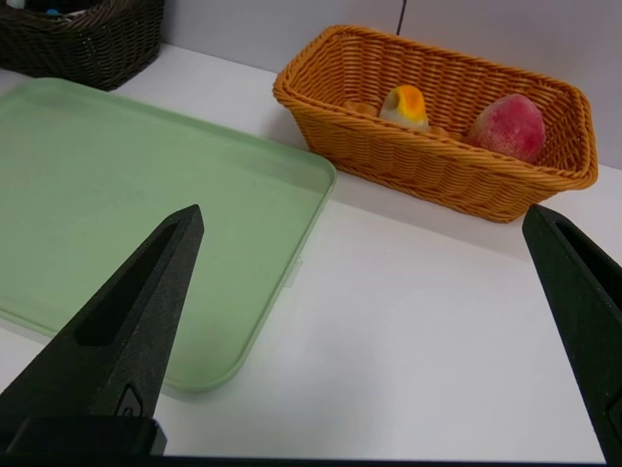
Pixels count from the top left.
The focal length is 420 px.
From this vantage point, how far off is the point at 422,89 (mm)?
about 495 mm
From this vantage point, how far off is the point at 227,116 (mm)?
about 499 mm
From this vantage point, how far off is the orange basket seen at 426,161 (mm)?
about 375 mm
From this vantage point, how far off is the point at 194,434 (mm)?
about 261 mm
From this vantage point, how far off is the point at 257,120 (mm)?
about 501 mm
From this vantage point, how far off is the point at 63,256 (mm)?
about 342 mm
